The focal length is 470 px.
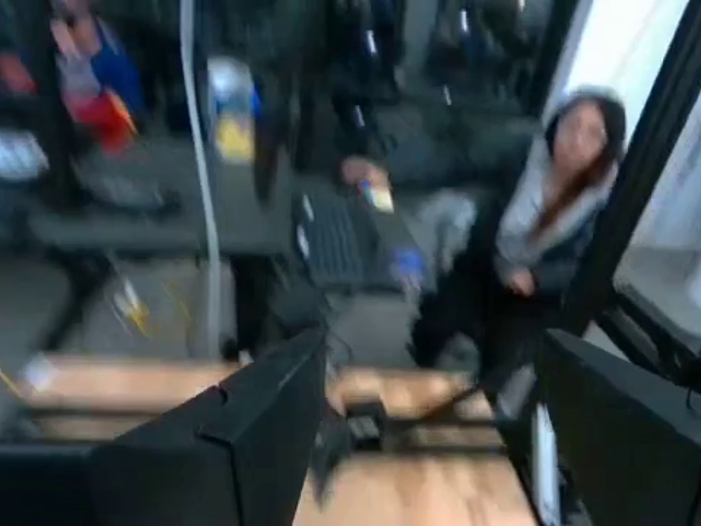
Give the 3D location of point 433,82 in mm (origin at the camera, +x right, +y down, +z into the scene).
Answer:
(507, -1103, 2874)

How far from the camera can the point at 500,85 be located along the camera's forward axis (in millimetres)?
2965

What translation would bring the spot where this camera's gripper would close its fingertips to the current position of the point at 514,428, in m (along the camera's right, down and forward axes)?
(0.240, 0.238, 0.609)

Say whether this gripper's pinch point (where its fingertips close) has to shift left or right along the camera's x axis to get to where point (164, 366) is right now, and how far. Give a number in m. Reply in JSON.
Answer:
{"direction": "left", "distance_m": 0.310}

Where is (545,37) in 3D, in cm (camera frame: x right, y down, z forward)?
(122.0, -141.1, 288.9)

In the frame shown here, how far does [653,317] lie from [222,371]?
719mm

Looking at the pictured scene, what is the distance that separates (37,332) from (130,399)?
1.605 meters

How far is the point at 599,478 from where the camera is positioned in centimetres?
7.6

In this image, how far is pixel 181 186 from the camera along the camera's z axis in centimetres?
101.9

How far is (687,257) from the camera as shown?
3015 millimetres

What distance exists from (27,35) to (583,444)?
1.061 meters

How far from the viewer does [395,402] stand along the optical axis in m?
0.763

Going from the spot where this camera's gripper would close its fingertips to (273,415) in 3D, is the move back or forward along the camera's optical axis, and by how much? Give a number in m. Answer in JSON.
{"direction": "back", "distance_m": 0.035}

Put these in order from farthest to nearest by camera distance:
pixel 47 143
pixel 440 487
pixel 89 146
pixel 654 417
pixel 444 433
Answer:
pixel 89 146
pixel 47 143
pixel 444 433
pixel 440 487
pixel 654 417

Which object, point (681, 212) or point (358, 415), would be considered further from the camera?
point (681, 212)

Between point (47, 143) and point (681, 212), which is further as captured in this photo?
point (681, 212)

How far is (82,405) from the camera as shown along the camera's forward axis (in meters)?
0.677

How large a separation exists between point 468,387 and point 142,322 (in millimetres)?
1253

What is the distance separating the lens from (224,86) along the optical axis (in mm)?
1214

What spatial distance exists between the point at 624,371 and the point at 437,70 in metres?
3.054

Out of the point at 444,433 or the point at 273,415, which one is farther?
the point at 444,433

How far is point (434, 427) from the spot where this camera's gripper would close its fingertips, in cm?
67.0

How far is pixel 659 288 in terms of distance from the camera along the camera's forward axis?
265.2 centimetres

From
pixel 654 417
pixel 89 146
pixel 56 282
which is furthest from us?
pixel 56 282

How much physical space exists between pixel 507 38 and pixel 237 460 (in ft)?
10.741

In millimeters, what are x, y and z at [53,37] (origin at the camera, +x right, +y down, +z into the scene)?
(-528, -401, 865)

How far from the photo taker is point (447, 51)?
2812mm
